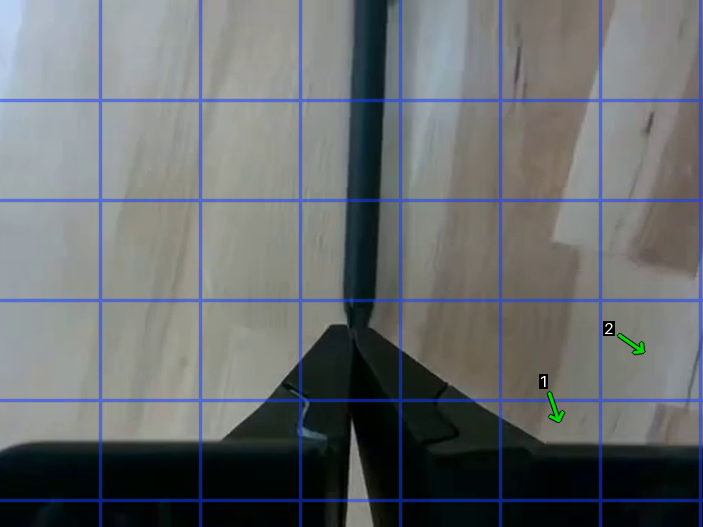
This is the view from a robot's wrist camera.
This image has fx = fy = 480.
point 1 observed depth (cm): 15
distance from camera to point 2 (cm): 15
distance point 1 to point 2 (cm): 3
